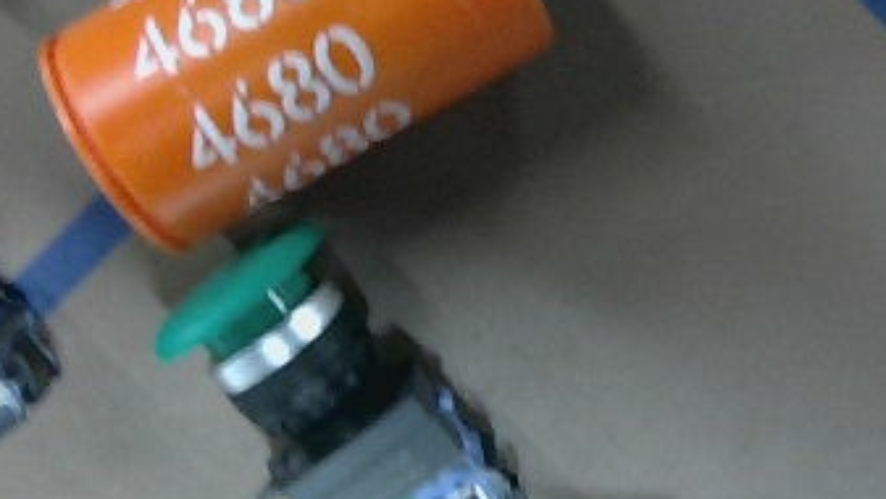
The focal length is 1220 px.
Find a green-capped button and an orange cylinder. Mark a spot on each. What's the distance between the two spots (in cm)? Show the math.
Green-capped button: at (266, 282), depth ≈ 21.5 cm
Orange cylinder: at (361, 6), depth ≈ 20.1 cm
Gap across the image ≈ 5.0 cm
Depth gap = 21.5 − 20.1 = 1.4 cm
Total distance = √(gap across the image² + depth gap²) = √(5.0² + 1.4²) = 5.2 cm
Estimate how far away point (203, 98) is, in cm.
20.1
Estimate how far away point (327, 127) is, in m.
0.208
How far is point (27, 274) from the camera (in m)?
0.246
